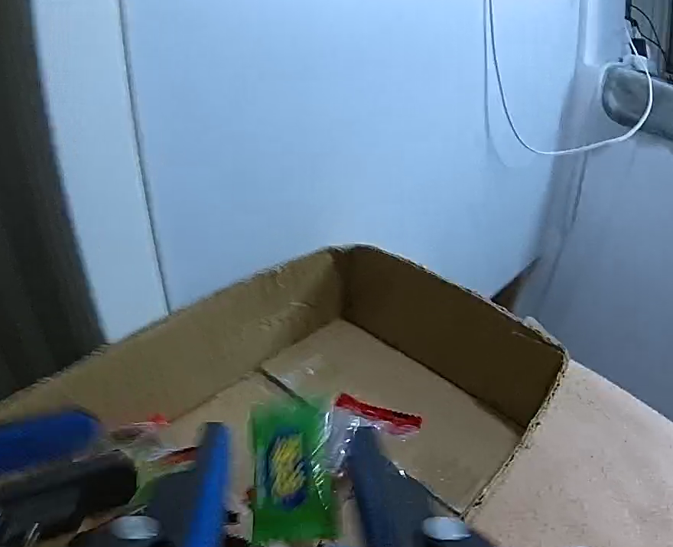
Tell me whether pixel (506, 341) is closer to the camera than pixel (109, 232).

no

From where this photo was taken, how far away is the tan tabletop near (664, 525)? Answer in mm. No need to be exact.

around 189 mm

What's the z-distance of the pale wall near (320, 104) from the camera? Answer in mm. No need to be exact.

around 272 mm

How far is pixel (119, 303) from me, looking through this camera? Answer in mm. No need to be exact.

around 213 mm

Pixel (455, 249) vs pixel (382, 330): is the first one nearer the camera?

no

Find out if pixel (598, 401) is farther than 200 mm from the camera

yes

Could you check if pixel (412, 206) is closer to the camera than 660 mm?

yes

